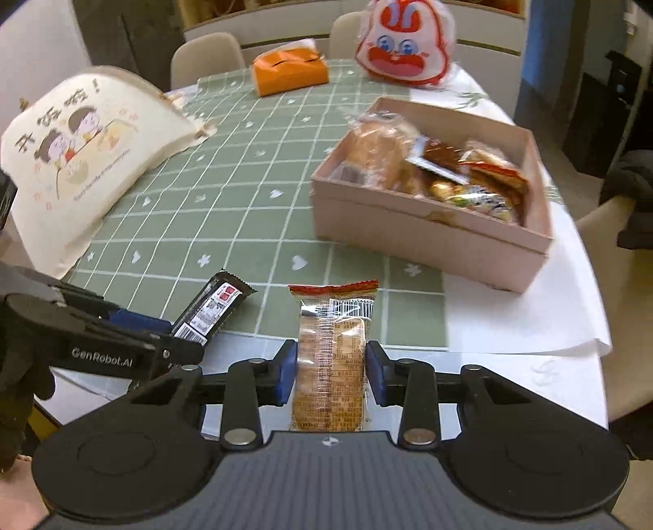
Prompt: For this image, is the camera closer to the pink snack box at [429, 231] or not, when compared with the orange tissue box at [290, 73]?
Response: Yes.

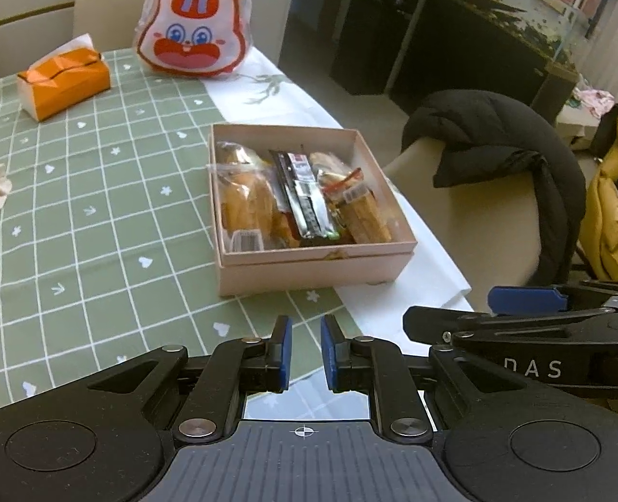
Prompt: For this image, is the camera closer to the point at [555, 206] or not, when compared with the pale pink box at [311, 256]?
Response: No.

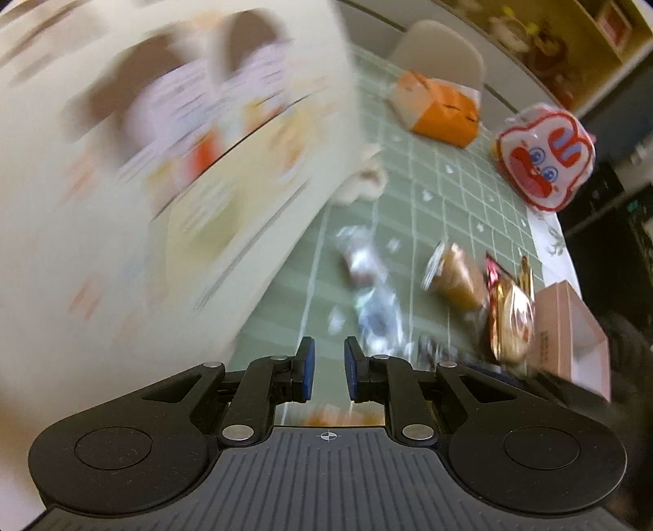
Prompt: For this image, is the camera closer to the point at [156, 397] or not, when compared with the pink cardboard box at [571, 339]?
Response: Yes.

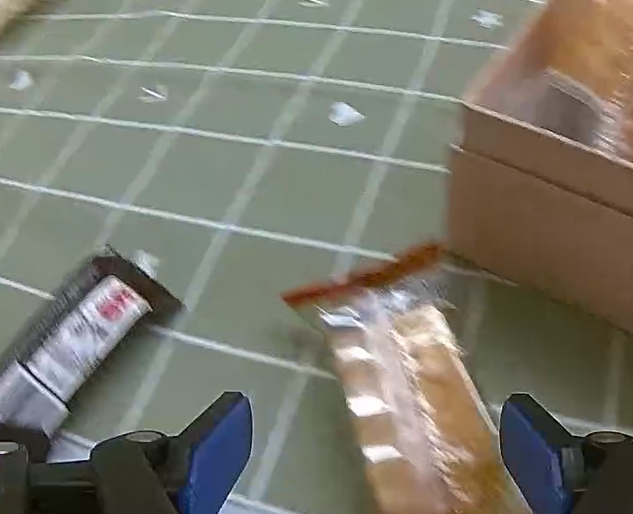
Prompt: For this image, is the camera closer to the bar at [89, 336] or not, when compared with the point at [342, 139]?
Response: Yes.

